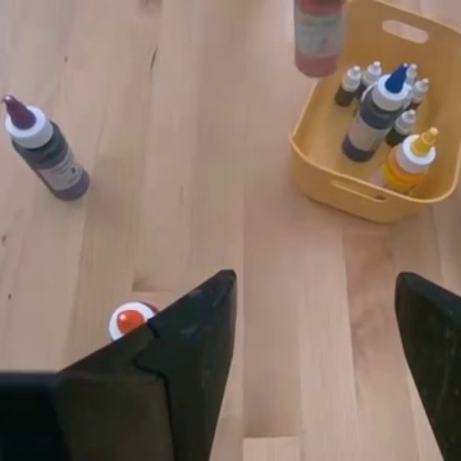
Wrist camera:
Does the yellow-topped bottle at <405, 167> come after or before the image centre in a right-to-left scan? Before.
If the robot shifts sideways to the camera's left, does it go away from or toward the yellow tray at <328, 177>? Away from.
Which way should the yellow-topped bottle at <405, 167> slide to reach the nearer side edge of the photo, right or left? Right.
